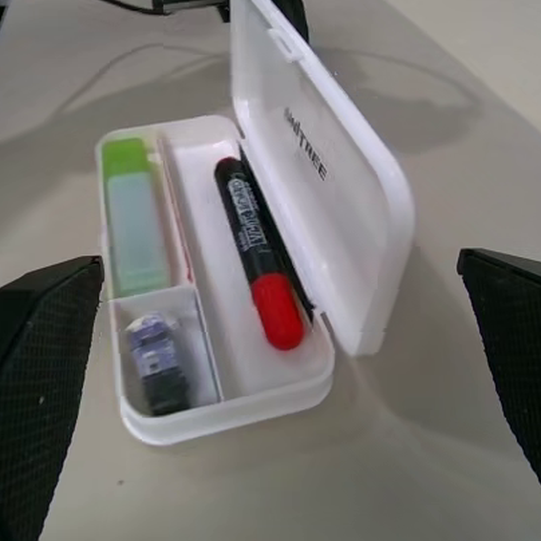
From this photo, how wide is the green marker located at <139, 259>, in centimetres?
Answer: Maybe 2.6 centimetres.
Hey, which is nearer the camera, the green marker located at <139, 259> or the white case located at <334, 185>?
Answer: Closer: the white case
